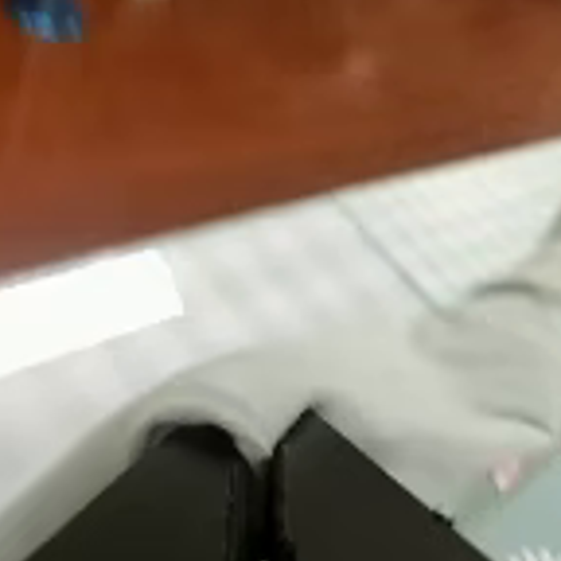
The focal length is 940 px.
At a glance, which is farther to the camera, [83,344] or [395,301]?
[395,301]

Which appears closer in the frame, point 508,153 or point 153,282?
point 153,282

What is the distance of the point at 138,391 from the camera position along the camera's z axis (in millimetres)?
826

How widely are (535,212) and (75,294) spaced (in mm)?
745

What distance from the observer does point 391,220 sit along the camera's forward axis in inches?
46.95

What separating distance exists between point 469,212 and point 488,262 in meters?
0.103

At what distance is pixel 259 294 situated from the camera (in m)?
0.987

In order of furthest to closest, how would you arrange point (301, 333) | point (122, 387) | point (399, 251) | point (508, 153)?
point (508, 153) > point (399, 251) > point (301, 333) > point (122, 387)

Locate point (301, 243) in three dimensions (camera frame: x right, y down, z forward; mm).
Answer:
(25, -43, 1079)

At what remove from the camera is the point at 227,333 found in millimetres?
925

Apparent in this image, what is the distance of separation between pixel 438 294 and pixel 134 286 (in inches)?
15.19

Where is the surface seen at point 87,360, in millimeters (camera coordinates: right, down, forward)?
(-171, 71, 829)

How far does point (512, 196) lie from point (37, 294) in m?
0.764

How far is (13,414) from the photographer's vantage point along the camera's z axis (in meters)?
0.758

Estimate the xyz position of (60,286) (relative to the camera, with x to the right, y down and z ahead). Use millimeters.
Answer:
(-206, 5, 876)

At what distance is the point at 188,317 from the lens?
3.012ft

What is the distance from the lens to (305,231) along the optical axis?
1097mm

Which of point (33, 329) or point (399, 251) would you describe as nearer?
point (33, 329)

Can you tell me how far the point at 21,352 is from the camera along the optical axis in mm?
804

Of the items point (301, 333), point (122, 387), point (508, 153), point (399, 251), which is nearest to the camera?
point (122, 387)

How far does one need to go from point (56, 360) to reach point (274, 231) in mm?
344

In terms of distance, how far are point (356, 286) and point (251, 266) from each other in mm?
129

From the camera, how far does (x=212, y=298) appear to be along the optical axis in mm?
953
